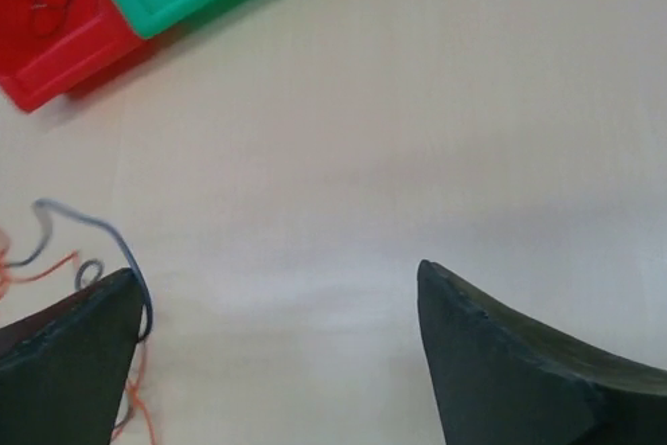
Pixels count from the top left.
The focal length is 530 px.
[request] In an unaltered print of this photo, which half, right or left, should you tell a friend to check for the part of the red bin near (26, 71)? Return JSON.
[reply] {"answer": "left"}
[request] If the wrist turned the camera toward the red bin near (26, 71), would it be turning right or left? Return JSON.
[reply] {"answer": "left"}
